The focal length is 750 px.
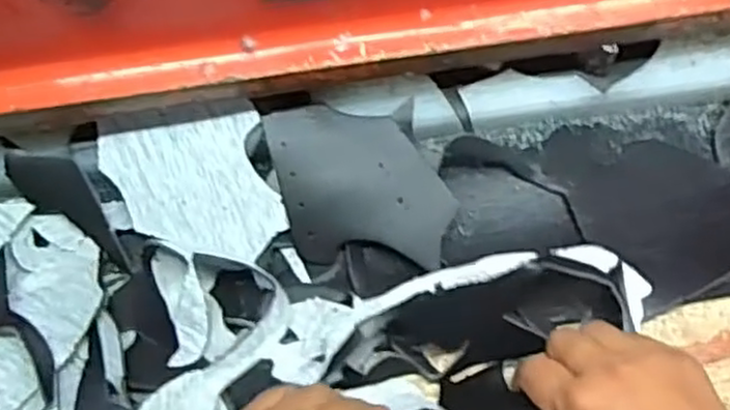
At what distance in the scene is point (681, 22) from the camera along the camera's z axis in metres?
0.48

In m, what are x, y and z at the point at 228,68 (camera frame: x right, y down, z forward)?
(-0.080, -0.080, 0.439)

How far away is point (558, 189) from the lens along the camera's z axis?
0.51 meters

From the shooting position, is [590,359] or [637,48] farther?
[637,48]

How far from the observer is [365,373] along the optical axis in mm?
447

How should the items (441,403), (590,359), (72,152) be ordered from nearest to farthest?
1. (590,359)
2. (441,403)
3. (72,152)

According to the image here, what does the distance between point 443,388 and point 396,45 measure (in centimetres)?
20.8

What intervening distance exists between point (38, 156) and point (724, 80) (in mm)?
460

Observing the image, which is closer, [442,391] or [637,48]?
[442,391]

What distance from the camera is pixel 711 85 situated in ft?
1.70

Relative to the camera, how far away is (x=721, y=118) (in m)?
0.53

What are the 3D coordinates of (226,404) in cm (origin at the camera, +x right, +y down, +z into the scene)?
(-8.0, 11.5, 43.1)

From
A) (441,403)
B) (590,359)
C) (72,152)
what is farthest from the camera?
(72,152)

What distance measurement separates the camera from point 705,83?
0.52m

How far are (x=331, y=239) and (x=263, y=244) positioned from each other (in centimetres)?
4.4

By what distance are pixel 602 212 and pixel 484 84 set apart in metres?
0.12

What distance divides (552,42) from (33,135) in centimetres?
32.8

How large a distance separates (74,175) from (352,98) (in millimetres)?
185

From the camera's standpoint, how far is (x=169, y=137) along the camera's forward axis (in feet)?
1.57

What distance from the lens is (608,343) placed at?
1.293 ft

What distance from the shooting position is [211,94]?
0.45m

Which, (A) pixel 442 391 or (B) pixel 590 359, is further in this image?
(A) pixel 442 391

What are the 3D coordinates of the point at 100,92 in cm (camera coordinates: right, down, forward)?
(-15.6, -6.6, 44.1)
